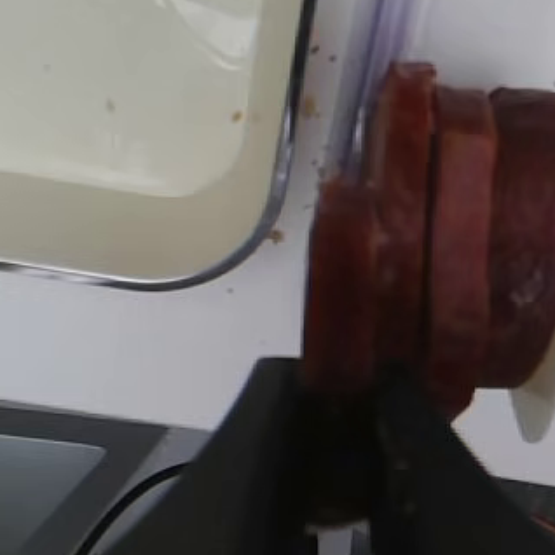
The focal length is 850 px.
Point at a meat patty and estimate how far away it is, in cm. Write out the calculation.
Location: (540, 187)
Opposite edges: (531, 374), (541, 91)
Span in the image = √((541 - 531)² + (374 - 91)²) = 283 px
True span ≈ 5.1 cm
Distance from the camera = focal length × true span / span in the image = 850 × 5.1 / 283 = 15.3 cm
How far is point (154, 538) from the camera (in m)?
0.076
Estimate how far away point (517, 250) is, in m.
0.138
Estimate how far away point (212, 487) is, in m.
0.084
